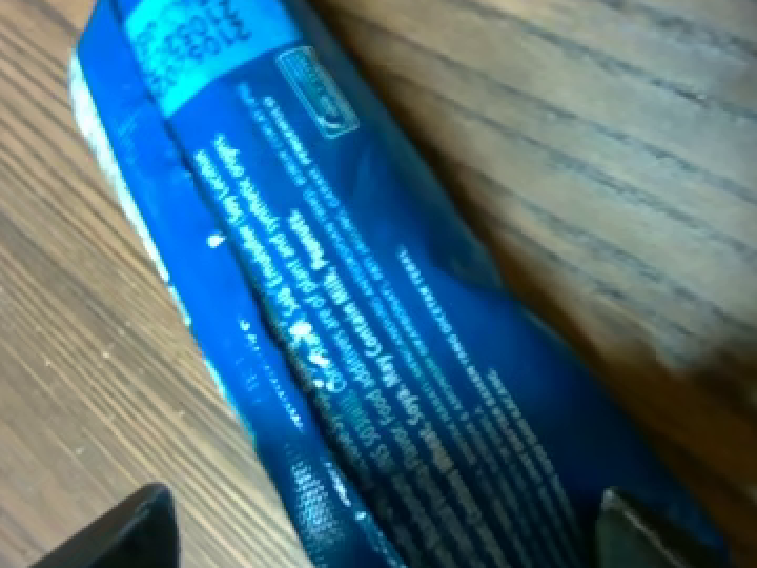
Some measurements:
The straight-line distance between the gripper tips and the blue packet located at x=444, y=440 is 17 millimetres.
